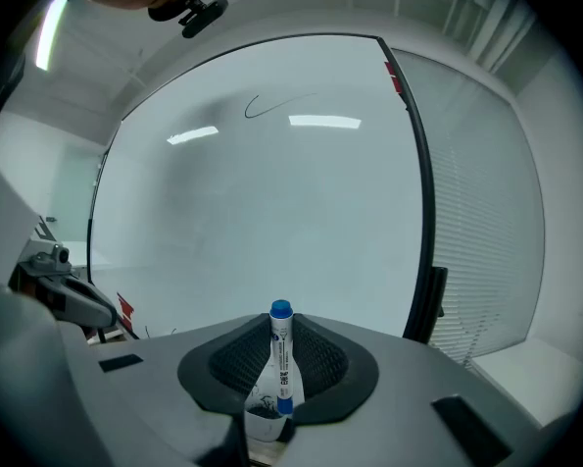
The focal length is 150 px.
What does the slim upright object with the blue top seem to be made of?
It seems to be made of plastic.

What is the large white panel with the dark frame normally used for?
It is normally used for writing and drawing things that can be wiped off.

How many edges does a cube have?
12 edges

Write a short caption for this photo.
A gripper's view of an upright marker in front of a large, nearly blank whiteboard.

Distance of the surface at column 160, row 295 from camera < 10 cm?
no

